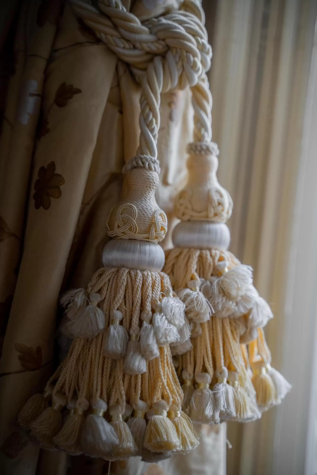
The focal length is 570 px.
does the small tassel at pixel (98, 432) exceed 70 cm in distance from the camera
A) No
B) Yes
A
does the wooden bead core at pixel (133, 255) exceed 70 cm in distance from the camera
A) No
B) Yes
A
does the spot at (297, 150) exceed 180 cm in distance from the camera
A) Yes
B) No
B
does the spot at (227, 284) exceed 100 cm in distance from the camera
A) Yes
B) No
B
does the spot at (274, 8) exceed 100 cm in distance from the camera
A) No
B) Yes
A
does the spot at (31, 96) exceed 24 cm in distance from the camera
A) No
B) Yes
B
